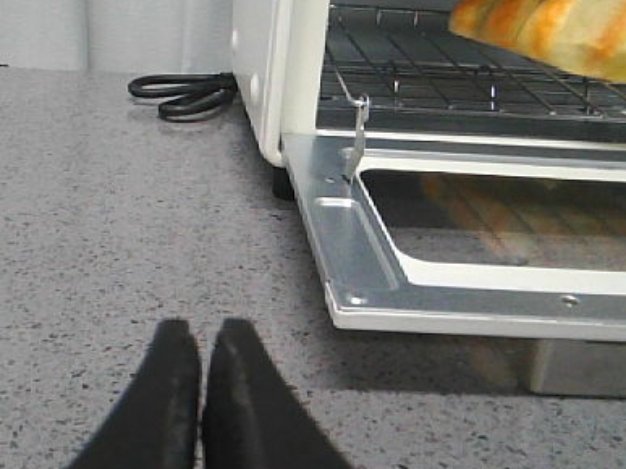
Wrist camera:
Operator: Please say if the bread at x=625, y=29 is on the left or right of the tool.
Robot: right
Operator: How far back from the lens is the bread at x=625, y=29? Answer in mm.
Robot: 393
